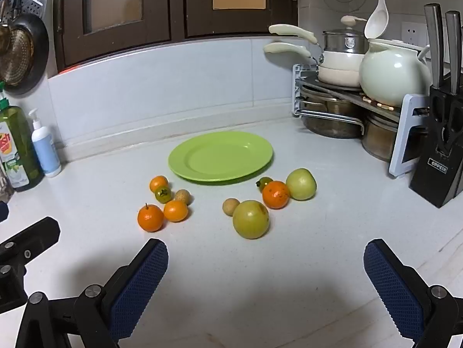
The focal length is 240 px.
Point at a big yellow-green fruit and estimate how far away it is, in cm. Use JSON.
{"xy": [250, 216], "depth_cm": 29.4}
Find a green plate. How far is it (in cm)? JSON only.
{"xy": [218, 156], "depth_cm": 50.0}
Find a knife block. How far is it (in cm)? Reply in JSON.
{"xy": [457, 119], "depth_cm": 26.8}
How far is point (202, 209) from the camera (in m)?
0.36
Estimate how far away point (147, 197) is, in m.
0.39
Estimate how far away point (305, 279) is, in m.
0.25
